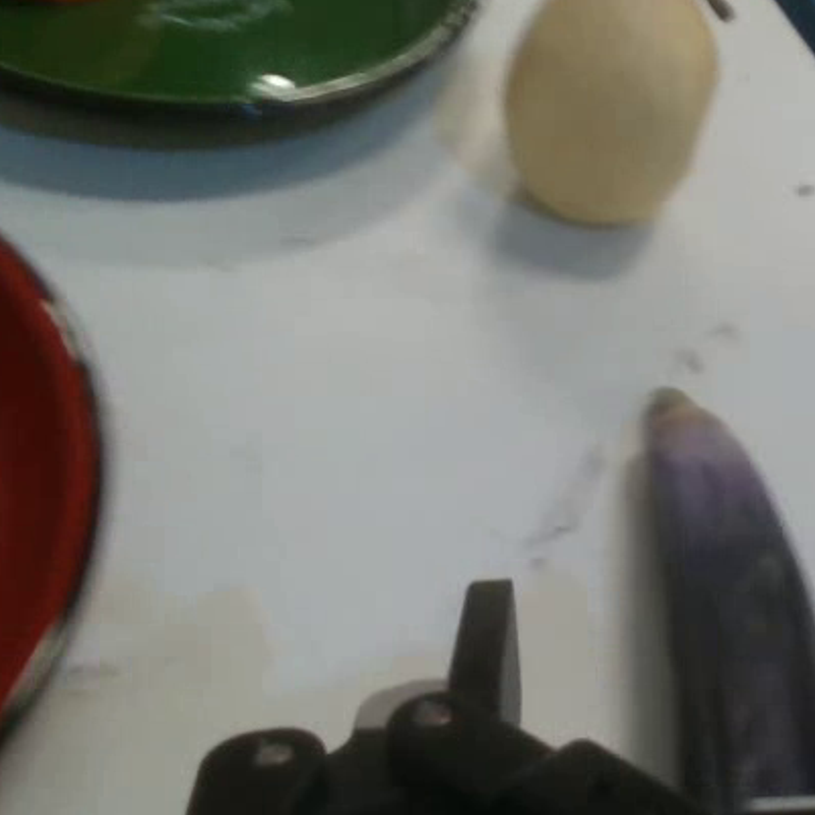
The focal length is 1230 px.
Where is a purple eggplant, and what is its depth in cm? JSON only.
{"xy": [761, 732], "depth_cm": 28.3}
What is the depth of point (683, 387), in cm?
38.6
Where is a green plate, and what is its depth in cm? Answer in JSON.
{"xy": [263, 9], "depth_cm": 45.9}
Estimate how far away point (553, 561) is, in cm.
33.6
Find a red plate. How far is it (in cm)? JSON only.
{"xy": [1, 415], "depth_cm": 31.1}
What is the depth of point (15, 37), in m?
0.42
